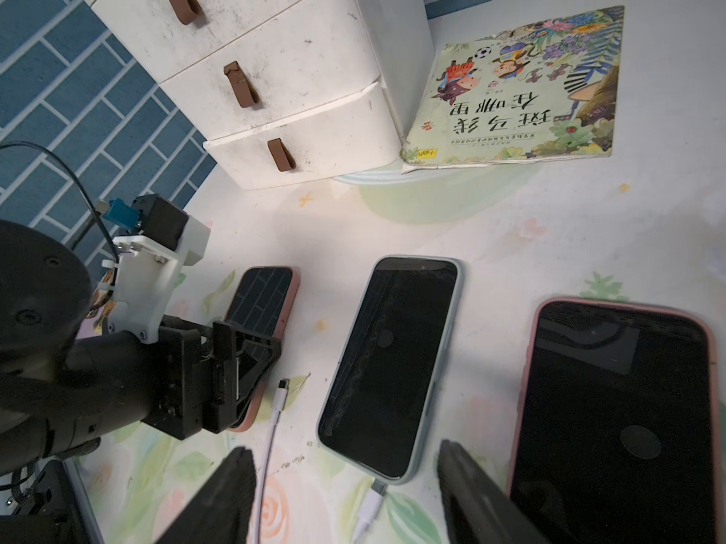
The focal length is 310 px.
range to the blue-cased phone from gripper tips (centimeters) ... 13
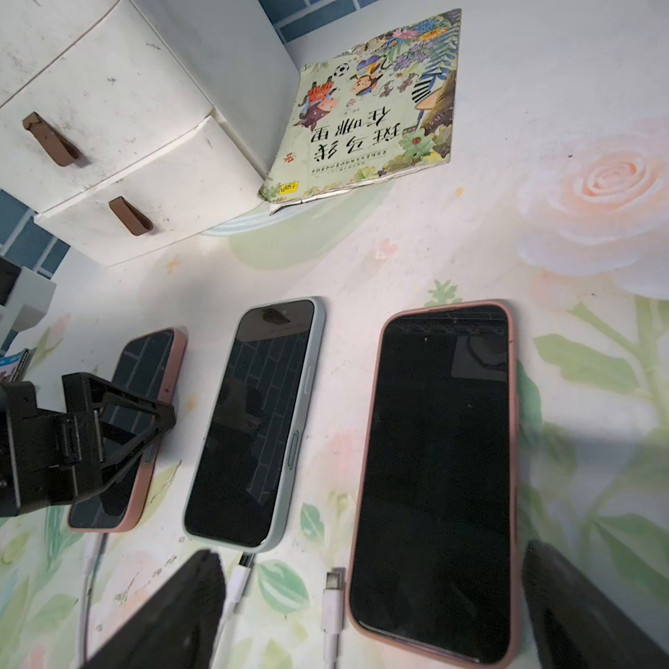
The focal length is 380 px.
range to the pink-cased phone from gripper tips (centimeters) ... 9
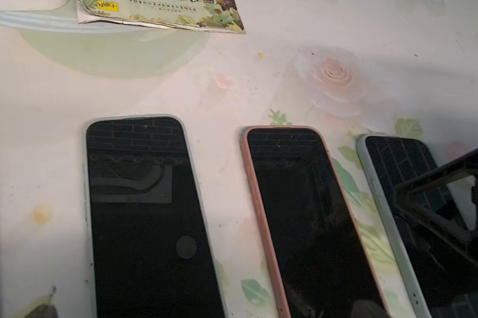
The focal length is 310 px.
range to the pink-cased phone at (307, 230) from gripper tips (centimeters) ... 14
